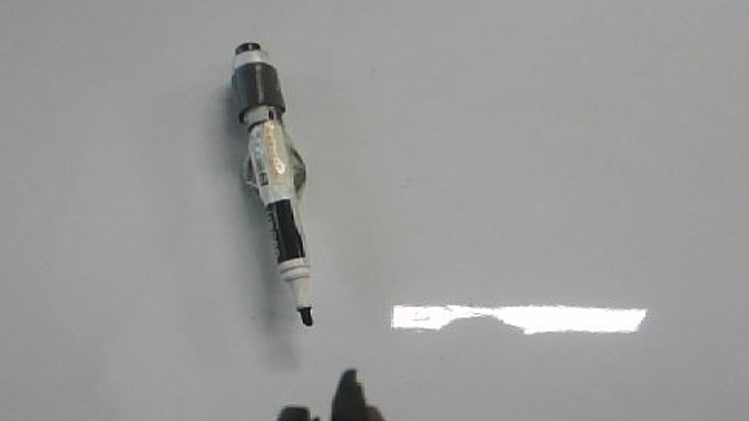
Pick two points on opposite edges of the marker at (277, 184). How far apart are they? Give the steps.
True span ≈ 12.6 cm
Edge pixels: (238, 48), (311, 298)
Span in the image = √((311 - 238)² + (298 - 48)²) = 260 px
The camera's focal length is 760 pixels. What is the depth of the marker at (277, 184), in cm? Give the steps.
Depth = focal length · true span / span in the image = 760 · 12.6 / 260 = 36.8 cm
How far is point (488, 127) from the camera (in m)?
0.381
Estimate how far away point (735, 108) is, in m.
0.378
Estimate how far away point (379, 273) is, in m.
0.373
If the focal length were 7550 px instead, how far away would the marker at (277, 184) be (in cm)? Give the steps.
Depth = focal length · true span / span in the image = 7550 · 12.6 / 260 = 365.9 cm
